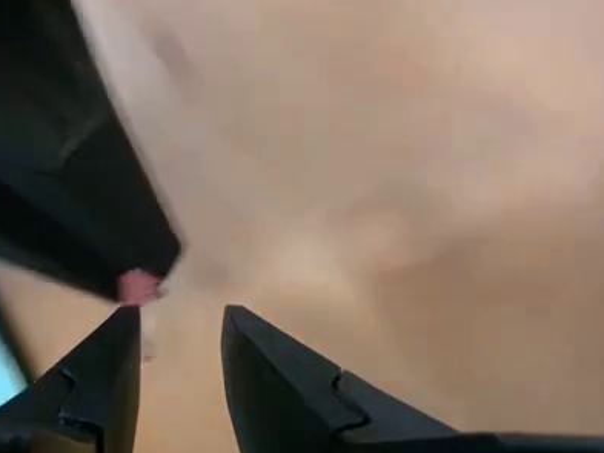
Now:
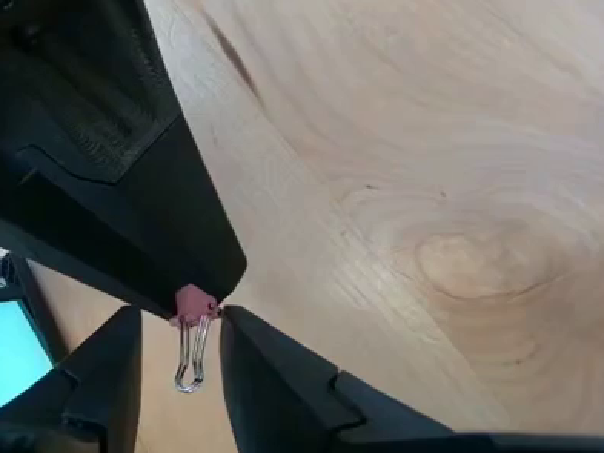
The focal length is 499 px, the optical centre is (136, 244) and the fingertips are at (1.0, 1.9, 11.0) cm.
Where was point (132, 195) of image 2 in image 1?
[72, 184]
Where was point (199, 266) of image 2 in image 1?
[139, 250]
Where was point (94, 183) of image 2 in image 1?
[35, 175]
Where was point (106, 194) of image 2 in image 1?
[47, 184]
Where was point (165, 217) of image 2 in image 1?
[102, 206]
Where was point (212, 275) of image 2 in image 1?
[152, 257]
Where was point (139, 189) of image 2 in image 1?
[77, 178]
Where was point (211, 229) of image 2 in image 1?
[149, 214]
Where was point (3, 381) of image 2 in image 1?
out of view
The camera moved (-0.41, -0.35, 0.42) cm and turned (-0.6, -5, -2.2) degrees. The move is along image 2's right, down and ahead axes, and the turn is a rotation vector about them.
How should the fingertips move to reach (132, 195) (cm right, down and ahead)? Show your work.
Same point in image 1: (72, 184)
Lens distortion: small
With the camera's turn undone = (72, 184) rotated by (0.6, 5, 2.2) degrees = (118, 178)
Shift in y = 178 − 195 = -17 px
Pixels from centre = 178 − 244 = -66 px
Depth = (focal length × move down − pixels from centre × move ahead) / shift = (499 × (-0.35) − (-66) × 0.42) / (-17) = (-174.65 − (-27.72)) / (-17) = -146.93 / (-17) = 8.6 cm
Right of the camera = (x − centre x) × depth / focal length = (132 − 136) × 8.6 / 499 = -0.1 cm
Down from the camera = (y − centre y) × depth / focal length = (195 − 244) × 8.6 / 499 = -0.8 cm
Offset = (right, down, depth) − fingertips = (-0.1, -0.8, 8.6) − (1.0, 1.9, 11.0) = (-1.1, -2.7, -2.4) cm
Would the fingertips close on that exact spot? no
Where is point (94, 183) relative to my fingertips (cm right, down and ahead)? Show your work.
Same point in image 1: (35, 175)
Lens distortion: small
With the camera's turn undone = (35, 175) rotated by (0.6, 5, 2.2) degrees = (82, 168)
Shift in y = 168 − 183 = -15 px
Pixels from centre = 168 − 244 = -76 px
Depth = (focal length × move down − pixels from centre × move ahead) / shift = (499 × (-0.35) − (-76) × 0.42) / (-15) = (-174.65 − (-31.92)) / (-15) = -142.73 / (-15) = 9.5 cm
Right of the camera = (x − centre x) × depth / focal length = (94 − 136) × 9.5 / 499 = -0.8 cm
Down from the camera = (y − centre y) × depth / focal length = (183 − 244) × 9.5 / 499 = -1.2 cm
Offset = (right, down, depth) − fingertips = (-0.8, -1.2, 9.5) − (1.0, 1.9, 11.0) = (-1.8, -3.1, -1.5) cm
Would the fingertips close on that exact spot? no
